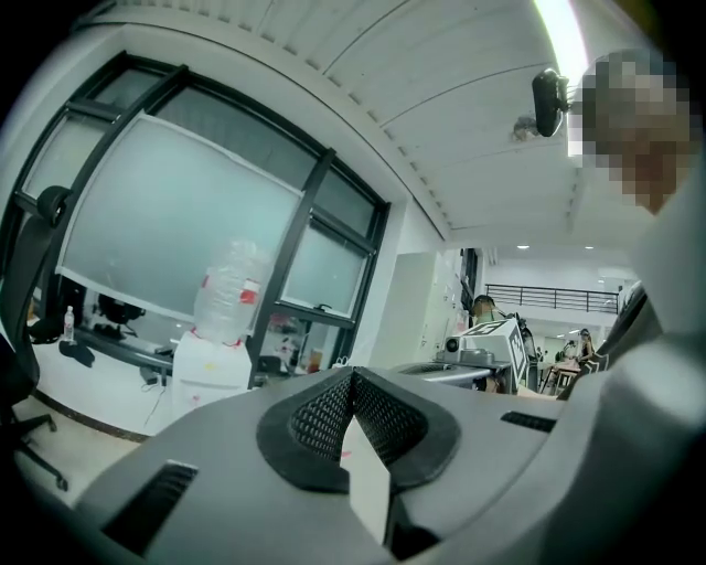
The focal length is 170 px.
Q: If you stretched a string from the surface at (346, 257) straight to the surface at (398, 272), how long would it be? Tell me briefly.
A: Roughly 1.8 ft in a straight line.
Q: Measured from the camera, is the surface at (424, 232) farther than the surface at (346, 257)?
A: yes
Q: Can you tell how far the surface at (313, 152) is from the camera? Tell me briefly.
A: Looks like 4.6 ft.
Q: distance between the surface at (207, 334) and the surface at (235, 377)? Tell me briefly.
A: Somewhere around 0.7 ft.
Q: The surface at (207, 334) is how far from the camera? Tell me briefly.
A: Estimated at 1.7 ft.
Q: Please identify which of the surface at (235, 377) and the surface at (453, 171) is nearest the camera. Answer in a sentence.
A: The closer one is the surface at (235, 377).
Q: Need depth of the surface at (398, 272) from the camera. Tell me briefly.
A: 5.1 ft, roughly.
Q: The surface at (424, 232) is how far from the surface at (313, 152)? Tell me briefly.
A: About 5.4 ft apart.
